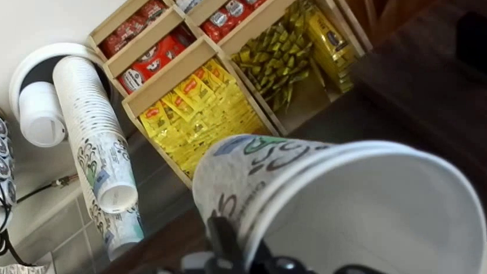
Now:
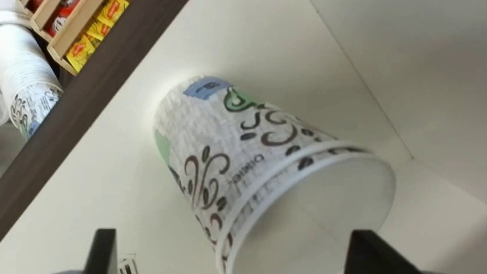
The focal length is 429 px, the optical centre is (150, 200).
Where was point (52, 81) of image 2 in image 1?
[118, 131]
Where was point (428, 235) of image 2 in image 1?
out of view
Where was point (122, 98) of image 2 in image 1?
hidden
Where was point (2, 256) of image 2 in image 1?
out of view
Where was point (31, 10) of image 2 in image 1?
[104, 53]
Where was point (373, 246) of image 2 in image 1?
on the gripper
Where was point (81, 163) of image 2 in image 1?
hidden
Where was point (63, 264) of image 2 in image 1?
out of view
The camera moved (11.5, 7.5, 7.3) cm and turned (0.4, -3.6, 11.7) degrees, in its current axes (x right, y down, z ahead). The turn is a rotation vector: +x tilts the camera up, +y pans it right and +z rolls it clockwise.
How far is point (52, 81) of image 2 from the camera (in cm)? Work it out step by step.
In image 1: (118, 131)
Lens distortion: small
With the camera's turn undone = (118, 131) rotated by (-0.4, 3.6, -11.7) degrees = (132, 139)
Parallax in x = 132 - 52 = 80 px
Pixels from centre = 132 - 150 = -18 px
Depth = (focal length × move right - pixels from centre × move ahead) / parallax = (429 × 11.5 - (-18) × 7.3) / 80 = (4933.5 - (-131.4)) / 80 = 5064.9 / 80 = 63.3 cm
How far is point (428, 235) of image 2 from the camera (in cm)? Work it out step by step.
In image 1: out of view, so can't triangulate
Depth by eye ≈ 37.1 cm
